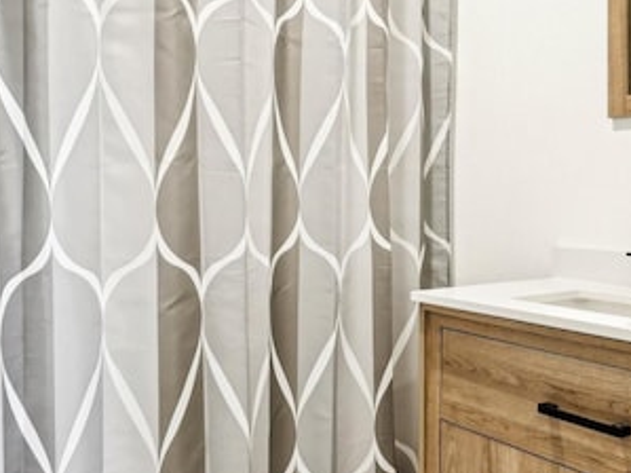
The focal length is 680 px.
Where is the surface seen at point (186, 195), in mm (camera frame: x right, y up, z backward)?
(-255, 84, -1366)

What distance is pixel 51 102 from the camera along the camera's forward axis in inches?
49.1

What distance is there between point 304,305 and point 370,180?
0.35 m

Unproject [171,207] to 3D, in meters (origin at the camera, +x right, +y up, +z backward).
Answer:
(-0.28, 0.06, -1.35)

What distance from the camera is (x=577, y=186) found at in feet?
5.17

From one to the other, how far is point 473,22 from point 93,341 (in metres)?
1.26

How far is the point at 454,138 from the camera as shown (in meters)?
1.90

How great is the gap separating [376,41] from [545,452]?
1035mm

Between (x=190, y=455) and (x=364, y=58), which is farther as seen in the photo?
(x=364, y=58)

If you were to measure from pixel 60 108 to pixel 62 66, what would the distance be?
77mm

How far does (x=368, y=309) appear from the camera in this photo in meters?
1.68

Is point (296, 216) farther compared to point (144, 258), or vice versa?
point (296, 216)

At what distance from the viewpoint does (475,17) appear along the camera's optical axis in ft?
5.94

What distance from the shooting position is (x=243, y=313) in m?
1.44

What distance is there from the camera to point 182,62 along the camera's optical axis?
1357 mm

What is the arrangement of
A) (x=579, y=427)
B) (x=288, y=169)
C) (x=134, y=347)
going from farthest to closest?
(x=288, y=169), (x=134, y=347), (x=579, y=427)

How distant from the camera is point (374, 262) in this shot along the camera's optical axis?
1705 mm

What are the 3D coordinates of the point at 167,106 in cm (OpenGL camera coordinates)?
(-29, 26, -135)

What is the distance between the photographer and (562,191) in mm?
1609

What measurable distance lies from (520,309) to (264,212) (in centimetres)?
58

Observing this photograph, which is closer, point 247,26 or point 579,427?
point 579,427

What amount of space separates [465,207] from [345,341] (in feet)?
1.73

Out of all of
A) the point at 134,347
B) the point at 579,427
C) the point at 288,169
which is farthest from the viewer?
the point at 288,169
